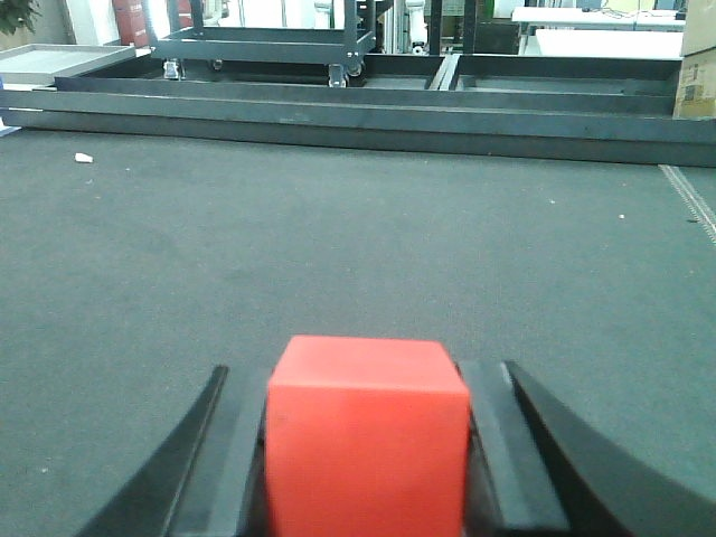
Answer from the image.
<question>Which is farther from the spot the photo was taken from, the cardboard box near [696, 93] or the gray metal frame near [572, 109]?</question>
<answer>the gray metal frame</answer>
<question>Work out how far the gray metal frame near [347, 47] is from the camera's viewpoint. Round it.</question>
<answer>159 cm</answer>
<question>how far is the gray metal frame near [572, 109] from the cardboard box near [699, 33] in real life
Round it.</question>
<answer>25 cm</answer>
